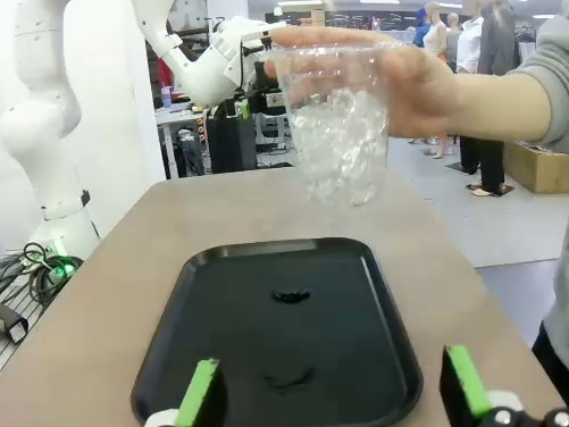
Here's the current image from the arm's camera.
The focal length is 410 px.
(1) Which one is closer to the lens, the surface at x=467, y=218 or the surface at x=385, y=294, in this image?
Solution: The surface at x=385, y=294
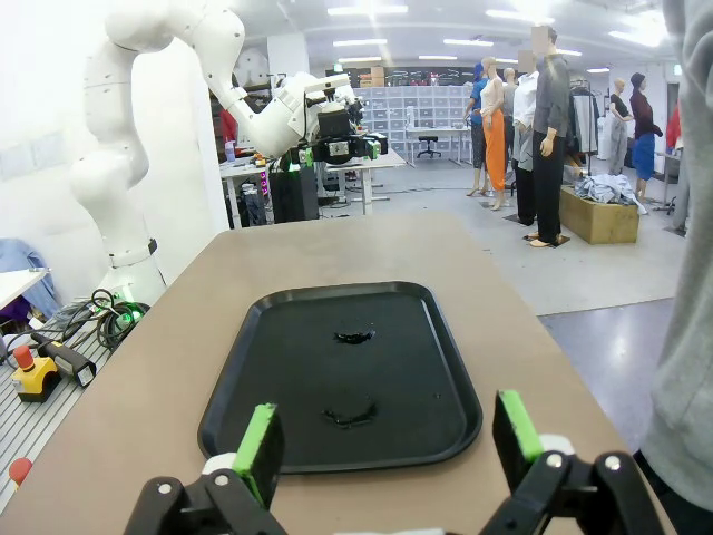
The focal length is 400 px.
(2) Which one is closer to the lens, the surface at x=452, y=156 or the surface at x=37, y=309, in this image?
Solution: The surface at x=37, y=309
